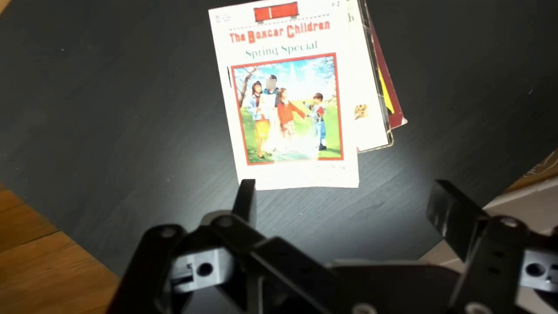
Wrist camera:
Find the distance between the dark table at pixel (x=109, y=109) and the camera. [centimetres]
37.4
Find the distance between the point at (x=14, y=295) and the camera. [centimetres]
100.8
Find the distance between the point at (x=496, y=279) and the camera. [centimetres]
8.0
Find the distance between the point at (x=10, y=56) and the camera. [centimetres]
36.1
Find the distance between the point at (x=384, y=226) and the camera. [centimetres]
41.1
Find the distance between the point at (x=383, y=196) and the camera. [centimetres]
40.1
